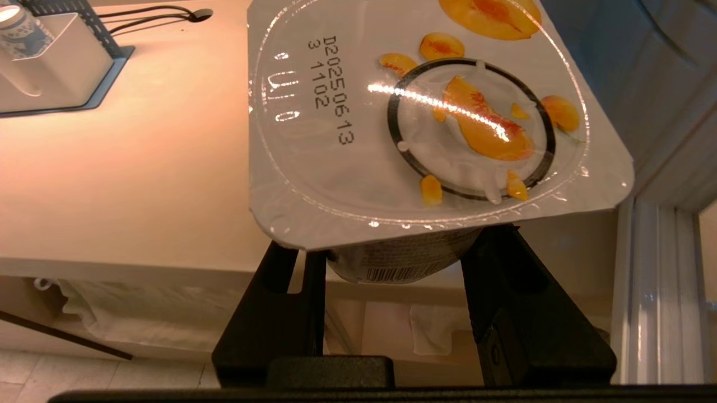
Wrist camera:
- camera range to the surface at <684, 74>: 31.4 cm.
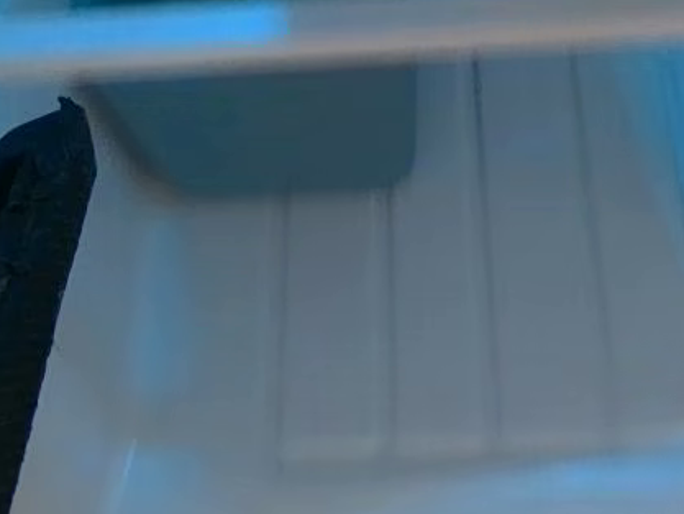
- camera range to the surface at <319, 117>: 28.3 cm.
